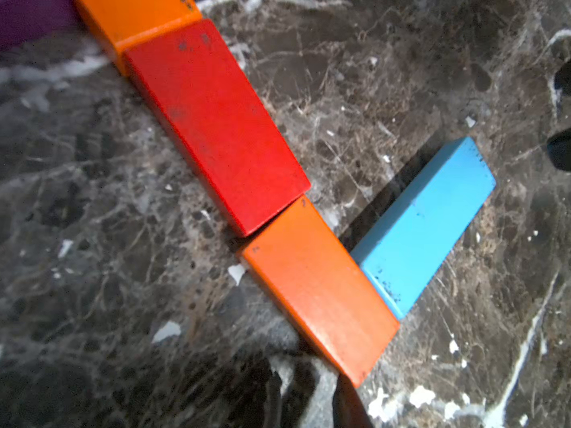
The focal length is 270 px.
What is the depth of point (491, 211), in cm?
15.4
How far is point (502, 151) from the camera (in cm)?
16.3
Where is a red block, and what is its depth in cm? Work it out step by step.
Pixel: (186, 74)
Opposite edges: (179, 148), (258, 96)
Span in pixels = √((258 - 179)² + (148 - 96)²) = 95 px
Actual span ≈ 3.0 cm
Depth = focal length · actual span / span in pixels = 270 · 3.0 / 95 = 8.5 cm
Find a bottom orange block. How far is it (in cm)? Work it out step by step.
Pixel: (296, 255)
Opposite edges: (271, 223), (377, 358)
Span in pixels = √((377 - 271)² + (358 - 223)²) = 172 px
Actual span ≈ 5.9 cm
Depth = focal length · actual span / span in pixels = 270 · 5.9 / 172 = 9.3 cm
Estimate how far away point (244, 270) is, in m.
0.10
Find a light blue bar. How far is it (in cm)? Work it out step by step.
Pixel: (406, 245)
Opposite edges: (398, 198), (453, 245)
Span in pixels = √((453 - 398)² + (245 - 198)²) = 72 px
Actual span ≈ 3.1 cm
Depth = focal length · actual span / span in pixels = 270 · 3.1 / 72 = 11.6 cm
